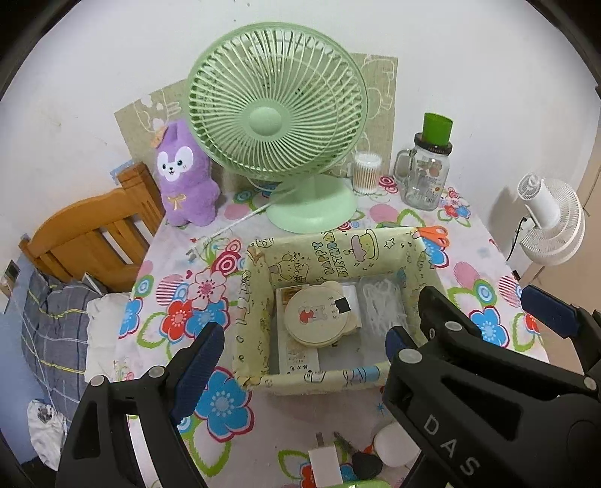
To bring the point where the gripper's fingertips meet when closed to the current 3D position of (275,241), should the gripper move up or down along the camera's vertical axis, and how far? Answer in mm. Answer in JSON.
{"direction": "up", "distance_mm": 58}

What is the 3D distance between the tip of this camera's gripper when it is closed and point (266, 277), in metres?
0.15

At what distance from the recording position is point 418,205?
0.40 m

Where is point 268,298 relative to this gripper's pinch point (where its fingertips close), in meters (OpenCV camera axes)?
(-0.042, 0.009, 0.146)

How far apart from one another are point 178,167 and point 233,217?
0.15 m

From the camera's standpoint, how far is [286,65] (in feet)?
0.51

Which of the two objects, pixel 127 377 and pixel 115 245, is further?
pixel 115 245

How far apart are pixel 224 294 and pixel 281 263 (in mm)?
116

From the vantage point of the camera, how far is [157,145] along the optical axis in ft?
1.13

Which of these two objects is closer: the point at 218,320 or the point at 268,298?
the point at 268,298

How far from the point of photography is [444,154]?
1.002ft

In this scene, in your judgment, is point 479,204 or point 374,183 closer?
point 374,183

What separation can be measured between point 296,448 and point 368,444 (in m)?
0.08

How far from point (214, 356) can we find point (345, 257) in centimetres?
20.2

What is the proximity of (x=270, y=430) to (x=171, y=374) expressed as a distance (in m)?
0.20

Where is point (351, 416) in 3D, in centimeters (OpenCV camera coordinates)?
(5.4, 17.1, 21.0)

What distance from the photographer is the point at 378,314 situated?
0.26m

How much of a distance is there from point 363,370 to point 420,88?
0.51 m

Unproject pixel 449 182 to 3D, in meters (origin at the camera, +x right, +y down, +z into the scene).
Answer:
(0.360, -0.198, 0.463)

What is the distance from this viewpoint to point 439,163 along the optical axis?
321mm

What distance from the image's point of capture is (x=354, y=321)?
239 mm

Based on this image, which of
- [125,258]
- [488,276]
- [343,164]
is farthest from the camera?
[125,258]

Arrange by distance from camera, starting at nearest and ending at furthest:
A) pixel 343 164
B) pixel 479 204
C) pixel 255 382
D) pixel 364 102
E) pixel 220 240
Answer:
1. pixel 255 382
2. pixel 364 102
3. pixel 220 240
4. pixel 343 164
5. pixel 479 204

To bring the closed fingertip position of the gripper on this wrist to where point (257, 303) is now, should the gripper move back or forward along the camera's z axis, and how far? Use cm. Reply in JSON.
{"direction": "forward", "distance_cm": 10.2}

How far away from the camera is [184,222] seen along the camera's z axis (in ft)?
1.42

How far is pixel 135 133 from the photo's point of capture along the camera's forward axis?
346 mm

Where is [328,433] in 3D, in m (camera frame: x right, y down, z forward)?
(0.027, 0.186, 0.200)
